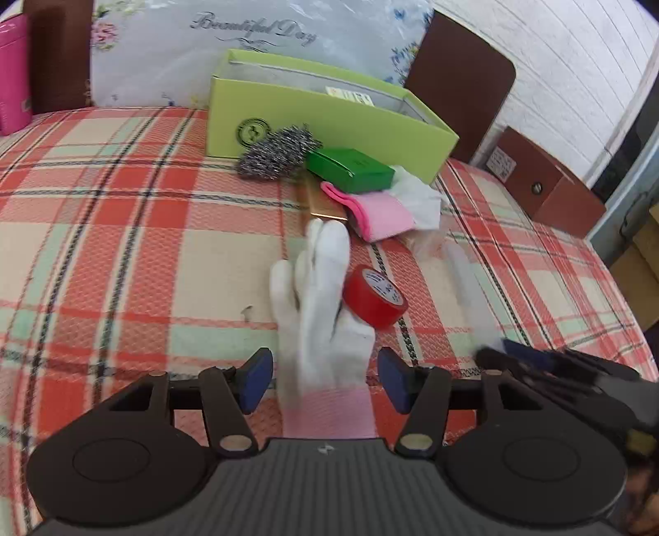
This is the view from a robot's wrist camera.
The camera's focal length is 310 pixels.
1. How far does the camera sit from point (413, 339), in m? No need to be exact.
0.22 m
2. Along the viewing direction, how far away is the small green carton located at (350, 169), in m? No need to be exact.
0.24 m
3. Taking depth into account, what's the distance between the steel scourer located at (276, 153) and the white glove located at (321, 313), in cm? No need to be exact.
16 cm
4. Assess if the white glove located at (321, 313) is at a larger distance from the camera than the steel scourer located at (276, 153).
no
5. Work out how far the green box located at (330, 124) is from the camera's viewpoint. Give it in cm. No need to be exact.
28 cm
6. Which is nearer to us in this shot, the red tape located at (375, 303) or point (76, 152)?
the red tape located at (375, 303)
